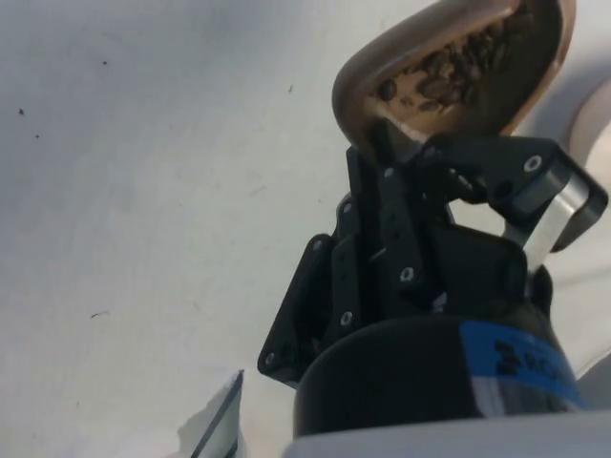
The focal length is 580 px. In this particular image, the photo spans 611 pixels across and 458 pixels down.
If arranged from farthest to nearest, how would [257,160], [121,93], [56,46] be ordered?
1. [257,160]
2. [121,93]
3. [56,46]

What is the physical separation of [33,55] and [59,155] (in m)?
0.07

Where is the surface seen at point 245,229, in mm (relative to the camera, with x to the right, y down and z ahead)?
(-49, -8, 457)

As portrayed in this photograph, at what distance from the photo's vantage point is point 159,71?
360mm

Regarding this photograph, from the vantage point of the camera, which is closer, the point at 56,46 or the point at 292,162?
the point at 56,46

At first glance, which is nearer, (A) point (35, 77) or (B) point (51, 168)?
(A) point (35, 77)

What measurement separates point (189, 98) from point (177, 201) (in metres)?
0.08

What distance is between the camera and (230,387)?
0.59 meters

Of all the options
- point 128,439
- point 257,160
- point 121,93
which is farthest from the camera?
point 128,439

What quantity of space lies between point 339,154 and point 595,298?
0.36 meters

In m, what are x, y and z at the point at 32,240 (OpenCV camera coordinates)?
(-0.198, 0.001, 0.423)

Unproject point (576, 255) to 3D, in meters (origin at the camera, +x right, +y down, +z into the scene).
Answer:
(0.257, 0.016, 0.559)

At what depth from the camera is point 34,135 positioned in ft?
1.22

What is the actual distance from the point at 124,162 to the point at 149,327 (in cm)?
17.1

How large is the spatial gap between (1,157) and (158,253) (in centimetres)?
12.9

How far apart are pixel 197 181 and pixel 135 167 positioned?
0.143 ft

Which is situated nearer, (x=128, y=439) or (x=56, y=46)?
(x=56, y=46)

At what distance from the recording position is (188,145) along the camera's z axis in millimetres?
397

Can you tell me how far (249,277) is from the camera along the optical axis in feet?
1.61

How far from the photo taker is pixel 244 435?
0.62 metres

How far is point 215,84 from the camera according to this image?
372 mm

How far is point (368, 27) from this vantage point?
368 millimetres

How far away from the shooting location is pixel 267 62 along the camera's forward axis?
0.37 m
